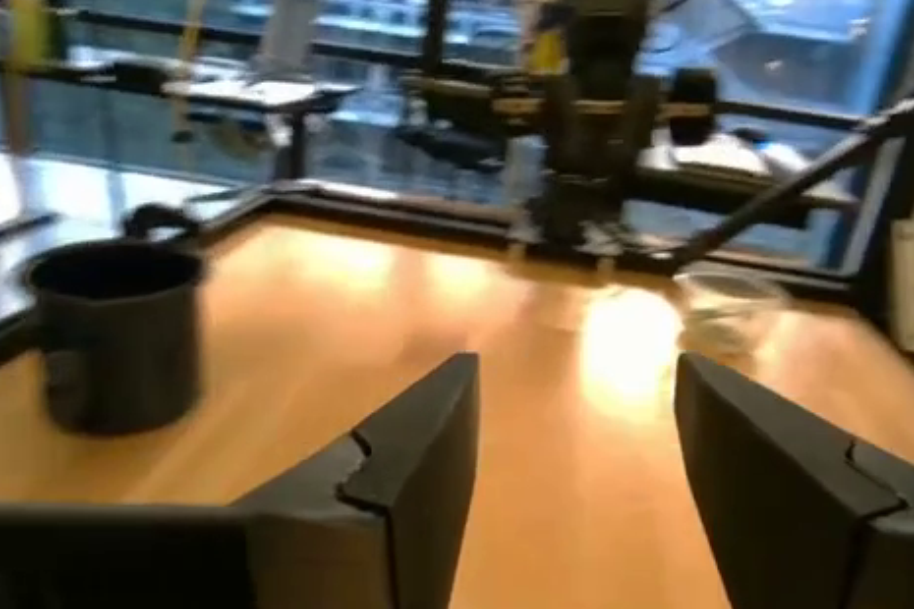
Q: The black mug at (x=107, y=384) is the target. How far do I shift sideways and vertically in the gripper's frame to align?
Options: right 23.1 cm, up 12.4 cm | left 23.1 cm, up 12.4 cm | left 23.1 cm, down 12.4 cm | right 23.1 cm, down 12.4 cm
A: left 23.1 cm, down 12.4 cm
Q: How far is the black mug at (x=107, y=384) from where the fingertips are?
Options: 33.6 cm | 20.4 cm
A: 33.6 cm
